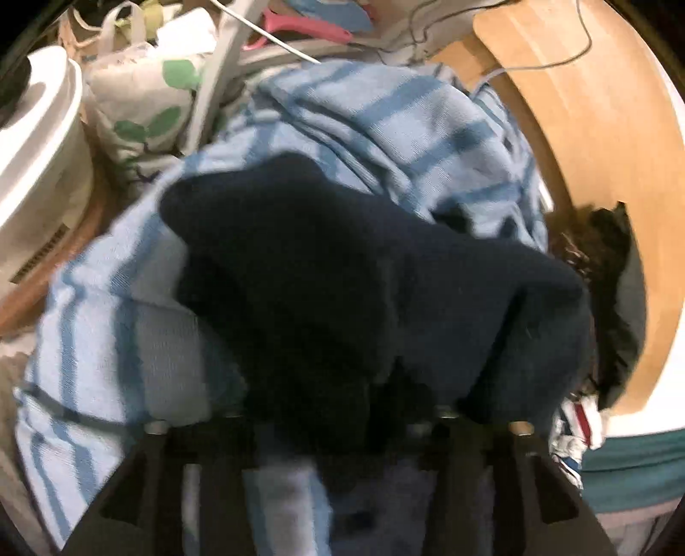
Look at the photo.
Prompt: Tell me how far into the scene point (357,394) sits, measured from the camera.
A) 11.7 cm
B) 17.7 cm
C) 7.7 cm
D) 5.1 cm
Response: C

